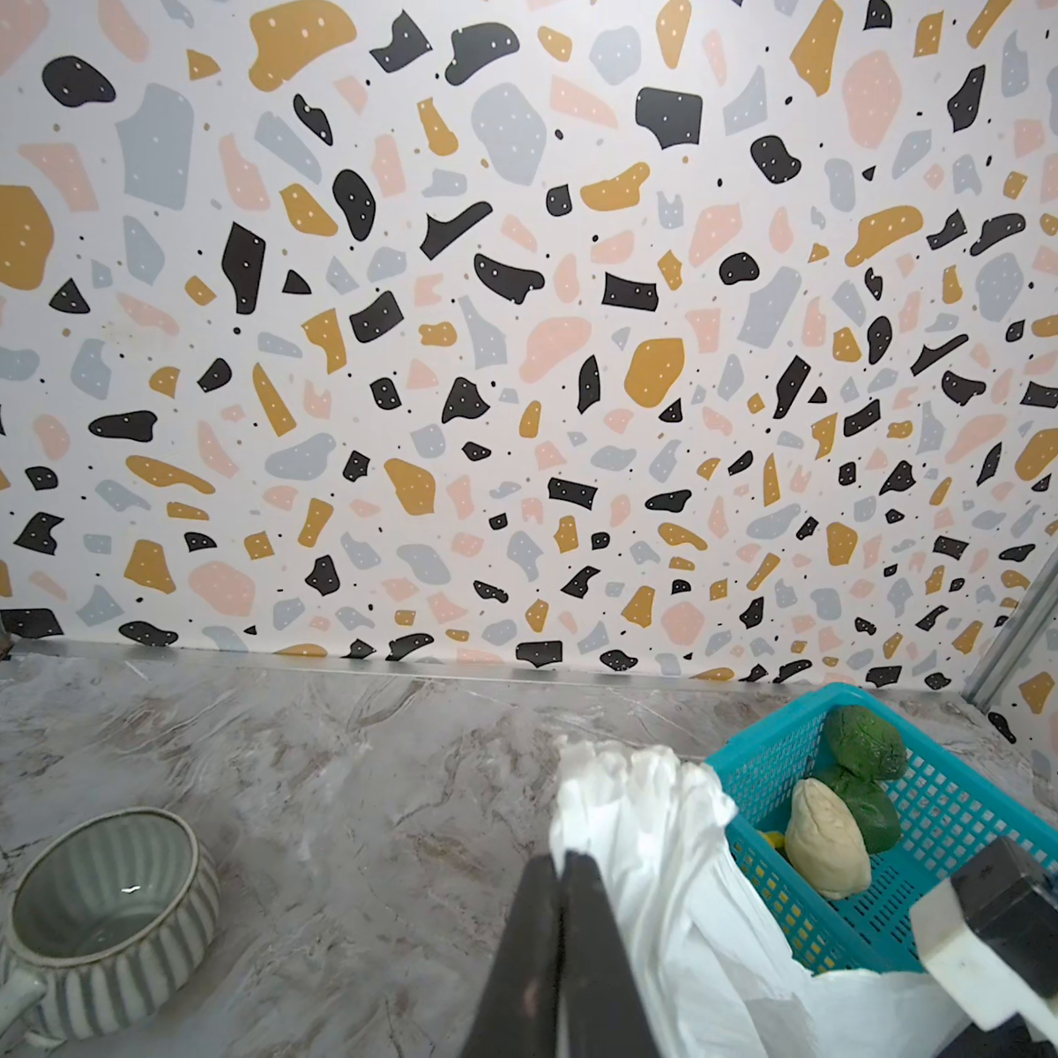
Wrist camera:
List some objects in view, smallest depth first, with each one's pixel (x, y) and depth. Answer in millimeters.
1. beige vegetable: [824, 843]; 496 mm
2. green vegetable: [876, 817]; 536 mm
3. green vegetable: [864, 742]; 552 mm

